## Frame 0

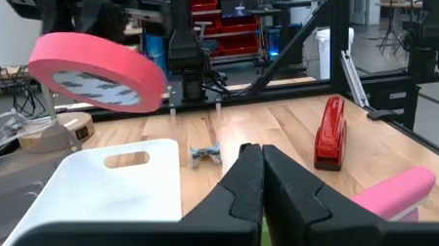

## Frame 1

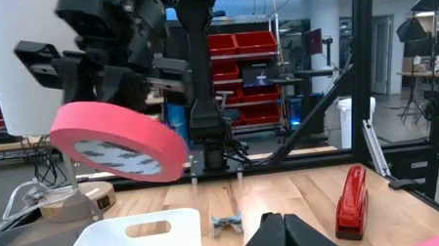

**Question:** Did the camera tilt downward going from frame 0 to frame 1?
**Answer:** no

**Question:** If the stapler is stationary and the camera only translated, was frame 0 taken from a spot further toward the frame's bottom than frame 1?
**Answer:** yes

